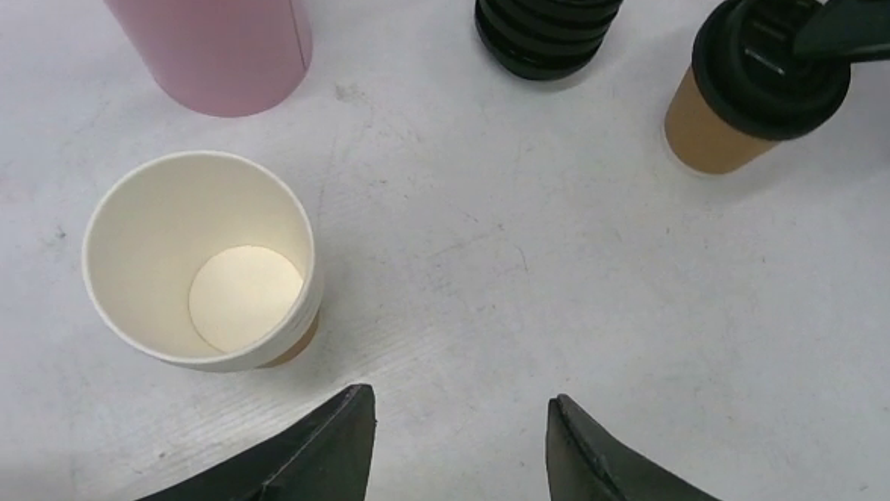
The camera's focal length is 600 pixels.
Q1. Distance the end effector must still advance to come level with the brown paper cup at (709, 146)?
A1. about 250 millimetres

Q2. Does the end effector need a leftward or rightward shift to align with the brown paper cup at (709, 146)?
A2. right

